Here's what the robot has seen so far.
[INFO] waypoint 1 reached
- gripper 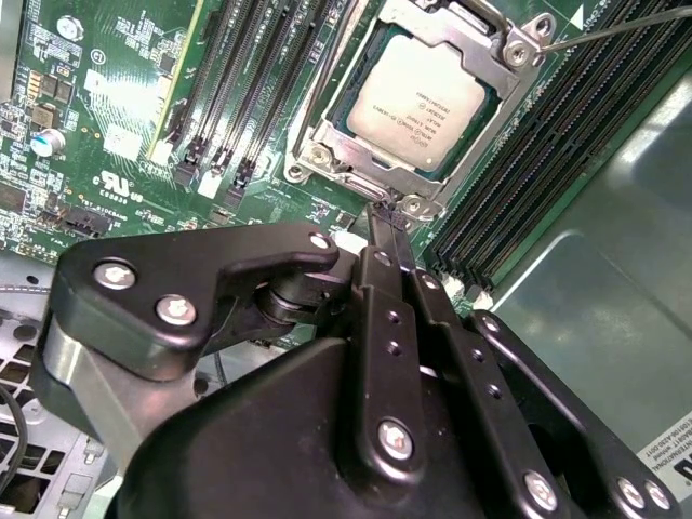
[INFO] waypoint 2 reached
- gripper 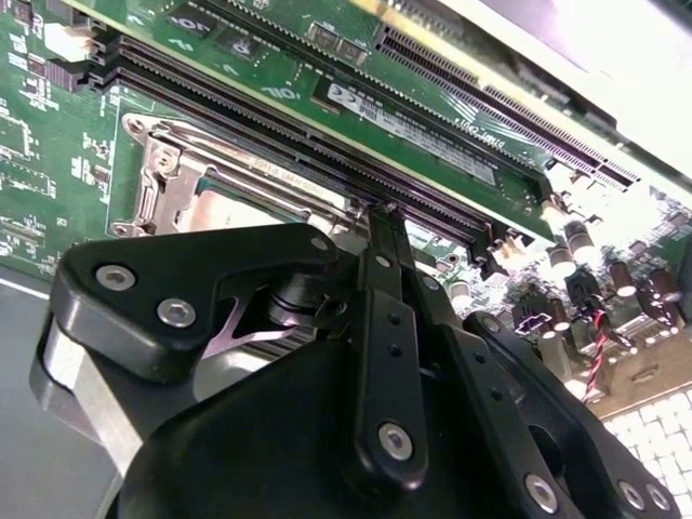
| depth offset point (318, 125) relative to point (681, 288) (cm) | -5.9 |
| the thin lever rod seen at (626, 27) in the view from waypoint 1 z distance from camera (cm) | 12.8 |
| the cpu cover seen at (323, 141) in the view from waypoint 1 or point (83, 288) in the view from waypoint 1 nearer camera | point (83, 288) in the view from waypoint 1 |
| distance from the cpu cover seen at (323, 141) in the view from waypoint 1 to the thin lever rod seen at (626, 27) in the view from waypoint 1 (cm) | 10.5 |
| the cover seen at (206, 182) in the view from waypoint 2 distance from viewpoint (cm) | 15.3 |
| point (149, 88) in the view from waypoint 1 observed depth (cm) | 16.1 |
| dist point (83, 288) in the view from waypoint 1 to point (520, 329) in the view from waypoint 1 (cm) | 18.5 |
